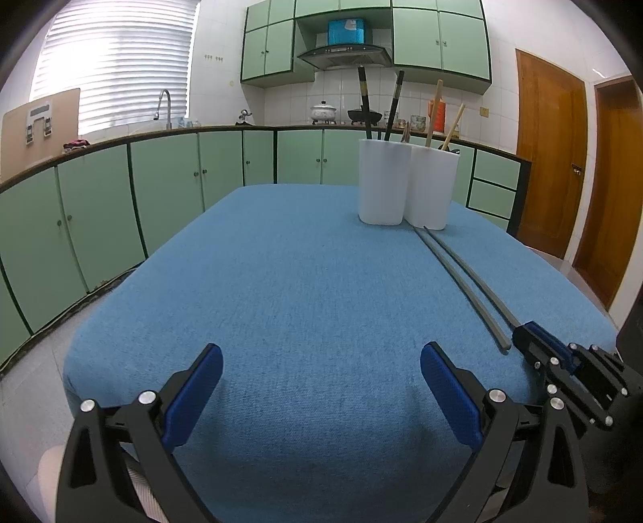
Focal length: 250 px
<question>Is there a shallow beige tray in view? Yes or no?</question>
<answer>no</answer>
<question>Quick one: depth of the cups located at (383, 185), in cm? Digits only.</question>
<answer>31.5</answer>
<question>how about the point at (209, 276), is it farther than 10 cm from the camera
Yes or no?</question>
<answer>yes</answer>
